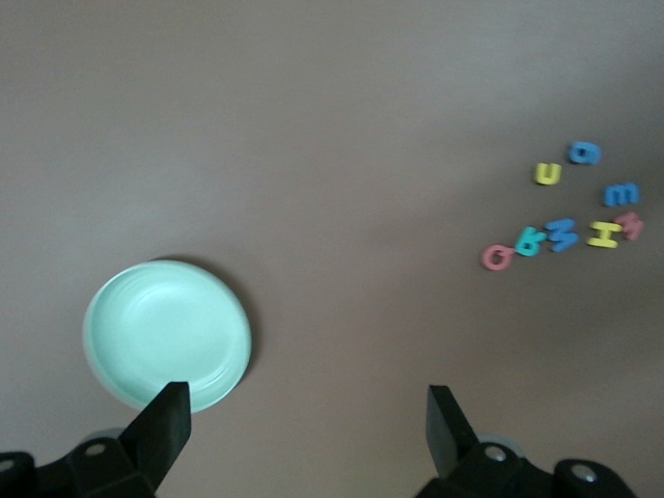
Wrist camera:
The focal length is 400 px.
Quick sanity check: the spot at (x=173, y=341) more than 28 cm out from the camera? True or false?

true

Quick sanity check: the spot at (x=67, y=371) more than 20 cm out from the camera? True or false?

true

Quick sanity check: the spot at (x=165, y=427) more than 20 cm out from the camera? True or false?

false

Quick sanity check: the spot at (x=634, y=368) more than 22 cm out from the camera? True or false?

true

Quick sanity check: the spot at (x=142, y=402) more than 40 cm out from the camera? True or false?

true

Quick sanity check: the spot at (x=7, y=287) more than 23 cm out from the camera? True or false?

true

